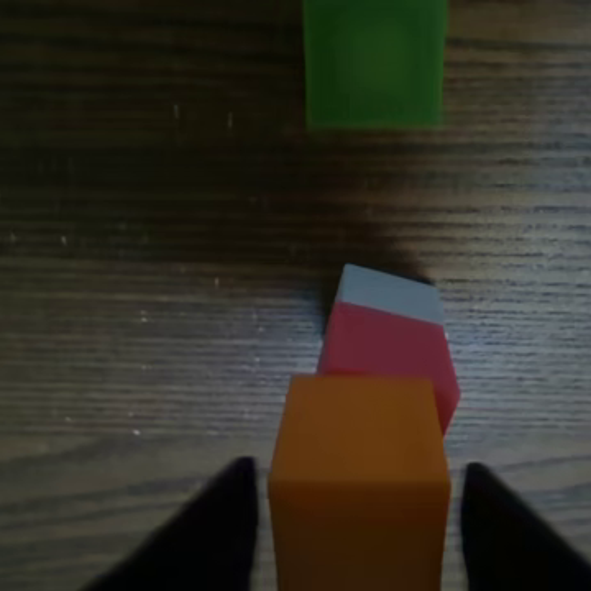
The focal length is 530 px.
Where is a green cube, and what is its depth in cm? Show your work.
Location: (373, 40)
Edges: (306, 64), (442, 64)
Span in the image = 442 - 306 = 136 px
Physical span ≈ 2.6 cm
Depth = focal length * physical span / span in the image = 530 * 2.6 / 136 = 10.1 cm
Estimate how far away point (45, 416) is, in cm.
16.4
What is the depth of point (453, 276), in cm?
14.3
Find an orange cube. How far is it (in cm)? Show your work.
Location: (358, 475)
Edges: (270, 483), (448, 483)
Span in the image = 448 - 270 = 178 px
Physical span ≈ 2.5 cm
Depth = focal length * physical span / span in the image = 530 * 2.5 / 178 = 7.4 cm
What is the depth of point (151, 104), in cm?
12.6
